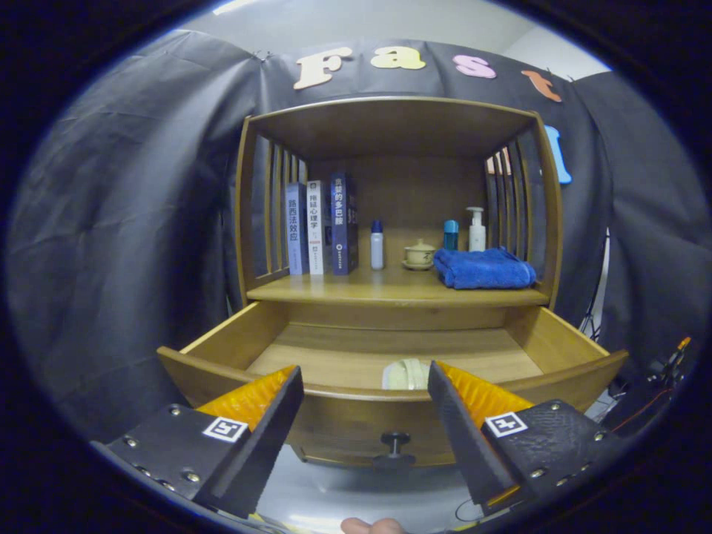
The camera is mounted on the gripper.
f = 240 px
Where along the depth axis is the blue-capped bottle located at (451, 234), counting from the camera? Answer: Around 0.590 m.
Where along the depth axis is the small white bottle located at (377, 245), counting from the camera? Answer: Around 0.631 m.
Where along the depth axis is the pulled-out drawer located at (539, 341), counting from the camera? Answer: Around 0.313 m.
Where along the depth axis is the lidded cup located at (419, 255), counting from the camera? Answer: Around 0.598 m.
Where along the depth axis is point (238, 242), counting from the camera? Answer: Around 0.401 m.
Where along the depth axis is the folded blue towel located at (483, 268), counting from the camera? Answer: Around 0.395 m.
